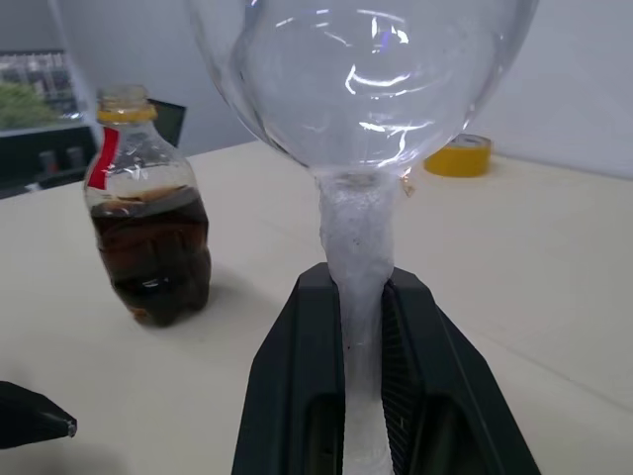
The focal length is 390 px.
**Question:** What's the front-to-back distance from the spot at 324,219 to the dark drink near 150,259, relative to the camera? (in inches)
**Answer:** Approx. 6.9 inches.

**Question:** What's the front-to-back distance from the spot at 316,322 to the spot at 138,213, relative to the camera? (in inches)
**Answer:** Approx. 6.9 inches.

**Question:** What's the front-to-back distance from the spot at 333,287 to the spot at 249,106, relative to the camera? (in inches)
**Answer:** Approx. 1.0 inches.

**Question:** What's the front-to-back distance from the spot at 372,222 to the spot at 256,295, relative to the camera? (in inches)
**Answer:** Approx. 9.7 inches.

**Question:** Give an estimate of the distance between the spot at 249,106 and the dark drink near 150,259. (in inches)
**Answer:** Approx. 7.4 inches.

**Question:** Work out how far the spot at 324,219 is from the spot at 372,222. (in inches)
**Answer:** Approx. 0.5 inches.

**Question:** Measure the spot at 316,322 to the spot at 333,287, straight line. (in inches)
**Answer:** Approx. 0.4 inches.

